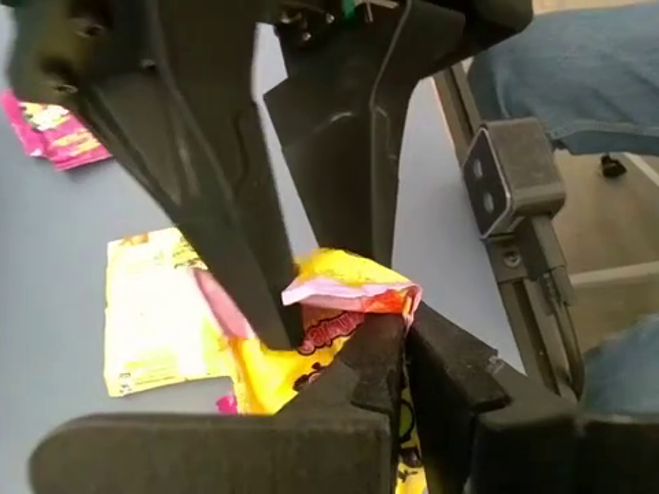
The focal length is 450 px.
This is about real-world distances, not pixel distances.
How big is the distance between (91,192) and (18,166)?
54 millimetres

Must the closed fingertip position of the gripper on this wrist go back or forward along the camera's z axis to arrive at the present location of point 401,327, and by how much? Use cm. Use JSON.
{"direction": "back", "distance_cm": 1.8}

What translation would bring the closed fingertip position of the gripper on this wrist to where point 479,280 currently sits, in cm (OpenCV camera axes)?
(5.8, -0.3, 10.9)

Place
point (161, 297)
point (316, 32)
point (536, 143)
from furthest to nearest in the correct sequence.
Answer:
point (161, 297), point (536, 143), point (316, 32)

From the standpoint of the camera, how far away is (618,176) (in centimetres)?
100.8

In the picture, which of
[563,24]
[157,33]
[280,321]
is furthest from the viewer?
[563,24]

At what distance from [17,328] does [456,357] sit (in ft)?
0.814

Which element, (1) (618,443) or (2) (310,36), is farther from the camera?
(2) (310,36)

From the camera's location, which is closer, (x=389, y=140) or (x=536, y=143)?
(x=389, y=140)

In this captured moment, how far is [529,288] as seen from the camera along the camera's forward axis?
21.4 centimetres

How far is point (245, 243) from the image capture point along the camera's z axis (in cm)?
9.0

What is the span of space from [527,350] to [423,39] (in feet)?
0.513

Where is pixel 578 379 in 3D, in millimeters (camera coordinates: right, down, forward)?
(114, 60, 194)

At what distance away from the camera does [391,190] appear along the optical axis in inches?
4.48

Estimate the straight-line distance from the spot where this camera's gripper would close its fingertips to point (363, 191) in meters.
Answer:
0.036

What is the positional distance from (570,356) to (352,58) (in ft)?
0.524

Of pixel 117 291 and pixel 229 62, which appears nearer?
pixel 229 62

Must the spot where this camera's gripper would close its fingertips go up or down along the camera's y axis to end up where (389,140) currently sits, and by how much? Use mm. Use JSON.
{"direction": "up", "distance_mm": 47}

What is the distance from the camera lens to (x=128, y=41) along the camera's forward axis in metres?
0.078

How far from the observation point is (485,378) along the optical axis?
0.217 feet

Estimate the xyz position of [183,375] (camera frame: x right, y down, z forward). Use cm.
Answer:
(-6.8, 6.0, 21.2)

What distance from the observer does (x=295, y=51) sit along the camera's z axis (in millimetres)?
130

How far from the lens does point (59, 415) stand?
220mm

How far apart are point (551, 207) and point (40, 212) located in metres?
0.270

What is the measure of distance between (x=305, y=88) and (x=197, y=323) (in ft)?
0.443

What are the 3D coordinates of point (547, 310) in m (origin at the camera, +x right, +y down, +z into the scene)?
(0.105, 0.031, 0.206)

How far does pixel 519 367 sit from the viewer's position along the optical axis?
200mm
